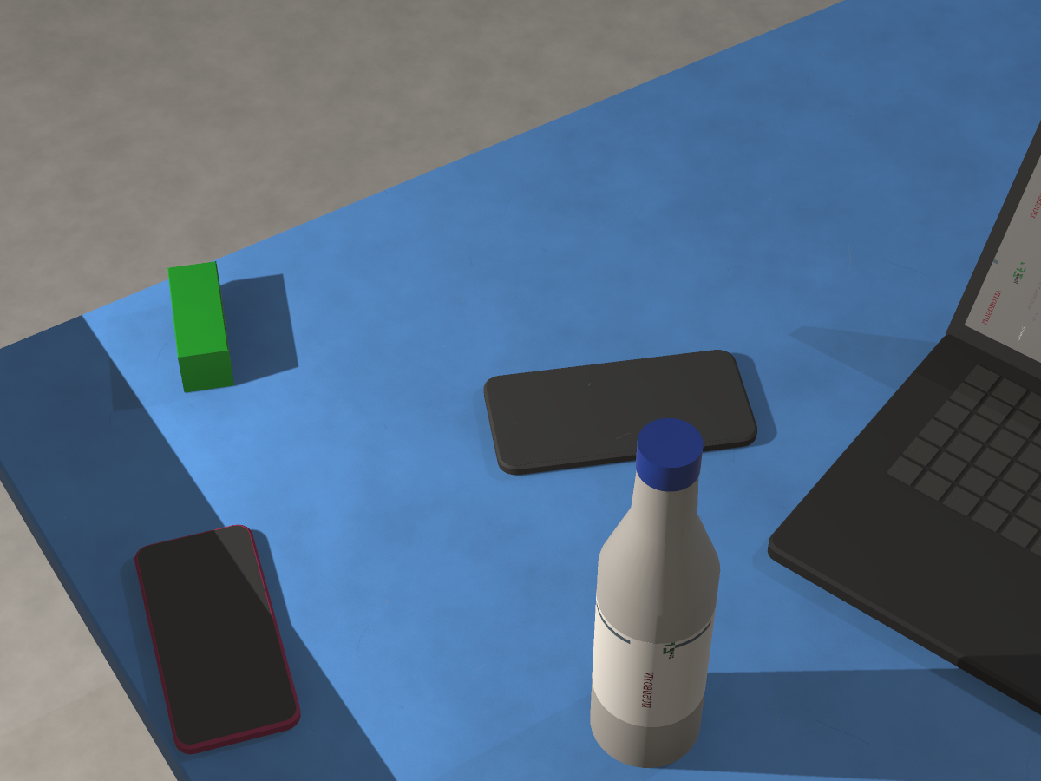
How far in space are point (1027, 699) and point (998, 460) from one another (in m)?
0.17

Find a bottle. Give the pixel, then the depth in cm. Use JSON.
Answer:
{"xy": [655, 607], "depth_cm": 93.6}

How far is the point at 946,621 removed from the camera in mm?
1090

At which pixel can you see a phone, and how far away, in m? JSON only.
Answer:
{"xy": [613, 410], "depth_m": 1.201}

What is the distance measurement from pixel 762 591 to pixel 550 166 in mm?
386

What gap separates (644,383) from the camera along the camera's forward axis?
3.989 ft

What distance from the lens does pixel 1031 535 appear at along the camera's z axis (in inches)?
44.47

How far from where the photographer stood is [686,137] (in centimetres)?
138.6

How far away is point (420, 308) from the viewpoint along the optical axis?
1.27 m

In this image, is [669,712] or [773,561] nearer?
[669,712]

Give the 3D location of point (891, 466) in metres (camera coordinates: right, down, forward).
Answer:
(0.222, 0.045, 1.166)

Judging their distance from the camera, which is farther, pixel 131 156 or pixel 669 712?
pixel 131 156

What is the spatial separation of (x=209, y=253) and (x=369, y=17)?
0.53 m

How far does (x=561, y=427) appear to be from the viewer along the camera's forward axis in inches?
46.90

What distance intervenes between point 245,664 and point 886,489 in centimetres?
38.8

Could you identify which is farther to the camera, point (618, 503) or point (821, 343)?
point (821, 343)

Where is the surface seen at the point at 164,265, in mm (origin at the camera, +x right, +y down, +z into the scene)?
(-459, -161, 2516)

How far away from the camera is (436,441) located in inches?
47.02

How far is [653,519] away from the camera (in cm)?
90.8
